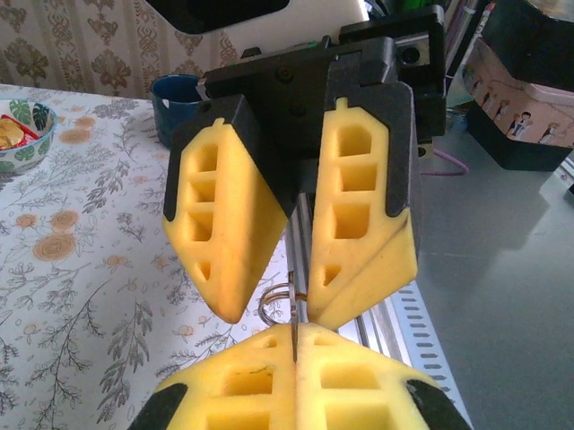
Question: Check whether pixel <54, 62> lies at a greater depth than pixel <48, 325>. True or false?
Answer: True

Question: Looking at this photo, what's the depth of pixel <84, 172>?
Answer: 18.3 inches

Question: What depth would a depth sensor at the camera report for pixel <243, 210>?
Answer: 4.8 inches

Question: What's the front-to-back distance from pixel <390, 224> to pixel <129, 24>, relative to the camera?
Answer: 19.6 inches

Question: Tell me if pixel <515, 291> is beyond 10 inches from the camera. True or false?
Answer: True

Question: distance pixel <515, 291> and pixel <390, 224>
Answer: 17.4 inches

